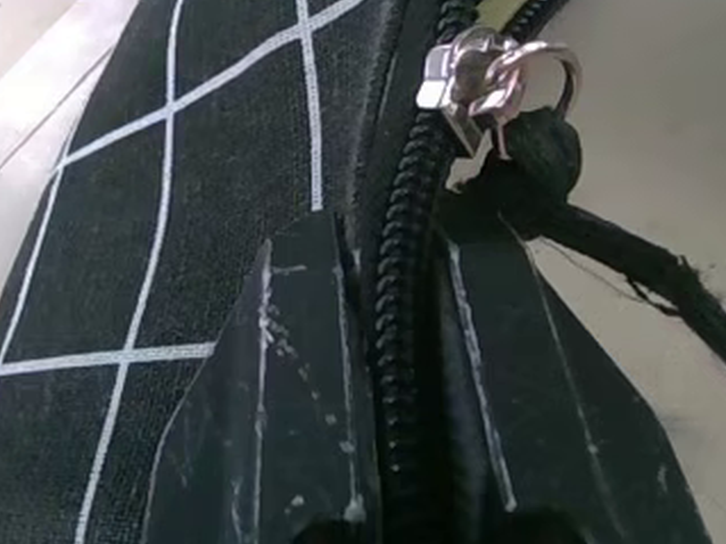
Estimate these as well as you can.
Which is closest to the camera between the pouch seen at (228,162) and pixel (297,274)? The nearer one is pixel (297,274).
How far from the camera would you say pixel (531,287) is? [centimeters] Pixel (531,287) sits about 7.4 centimetres away.
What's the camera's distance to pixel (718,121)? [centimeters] The camera is 15.7 centimetres from pixel (718,121).
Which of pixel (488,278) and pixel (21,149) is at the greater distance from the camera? Farther: pixel (21,149)
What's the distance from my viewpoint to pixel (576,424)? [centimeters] Somewhere near 6.4 centimetres.
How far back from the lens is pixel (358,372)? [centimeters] Roughly 6.6 centimetres from the viewpoint.
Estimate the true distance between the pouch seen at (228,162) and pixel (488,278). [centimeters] 6.3 centimetres
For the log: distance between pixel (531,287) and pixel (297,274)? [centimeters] roughly 1.9 centimetres
